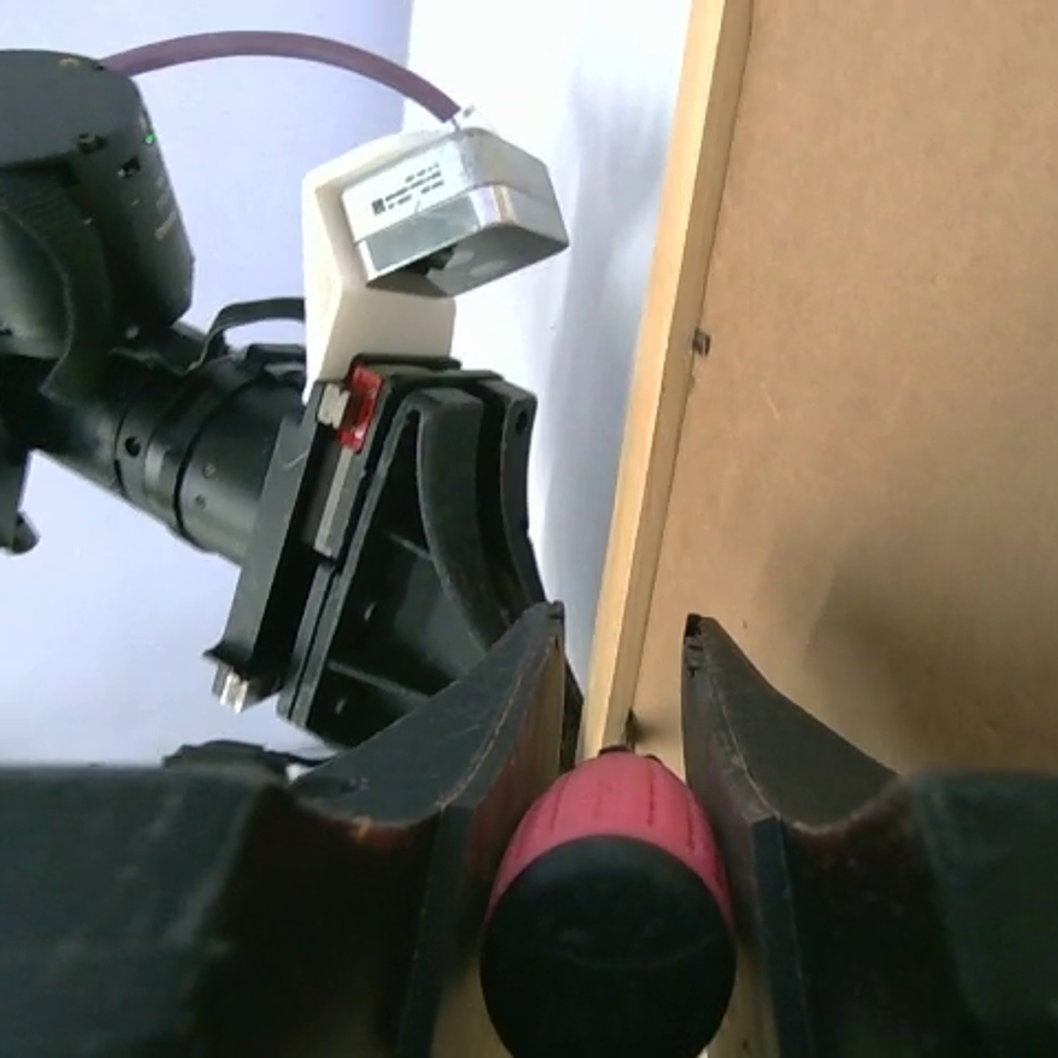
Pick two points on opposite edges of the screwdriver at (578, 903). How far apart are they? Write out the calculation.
Real span ≈ 2.1 cm
Edge pixels: (490, 903), (730, 903)
Apparent span = 730 - 490 = 240 px
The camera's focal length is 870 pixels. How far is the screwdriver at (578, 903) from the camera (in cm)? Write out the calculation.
Depth = focal length · real span / apparent span = 870 · 2.1 / 240 = 7.6 cm
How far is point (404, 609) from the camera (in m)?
0.231
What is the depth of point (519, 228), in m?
0.201
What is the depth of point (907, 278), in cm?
13.3
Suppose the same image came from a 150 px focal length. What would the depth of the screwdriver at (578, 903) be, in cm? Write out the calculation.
Depth = focal length · real span / apparent span = 150 · 2.1 / 240 = 1.3 cm
